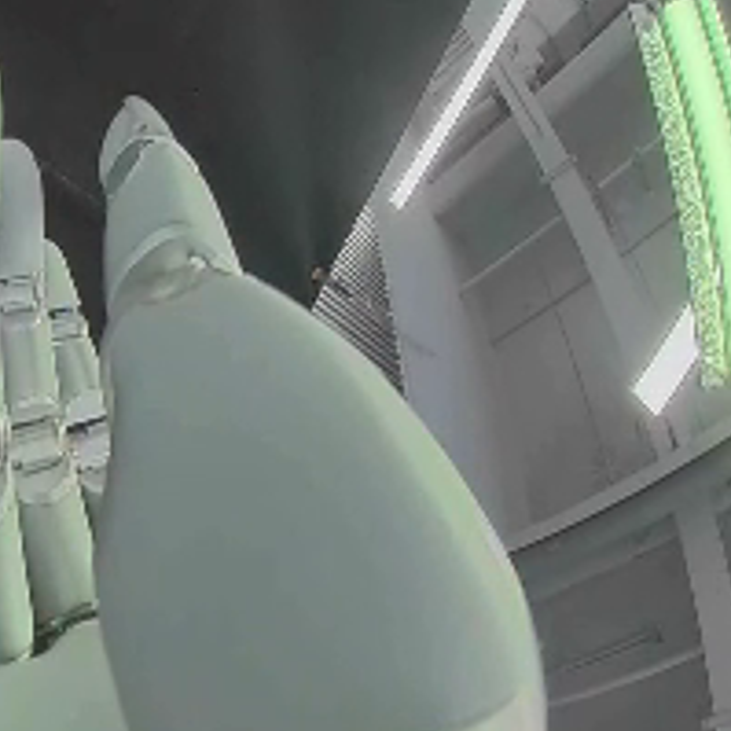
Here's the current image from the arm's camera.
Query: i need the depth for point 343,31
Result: Point 343,31 lies at roughly 1.09 m from the camera.
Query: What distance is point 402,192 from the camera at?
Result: From the viewpoint of this photo, point 402,192 is 2.99 m away.
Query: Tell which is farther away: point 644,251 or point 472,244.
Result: In this photo, of point 644,251 and point 472,244, the more distant one is point 472,244.
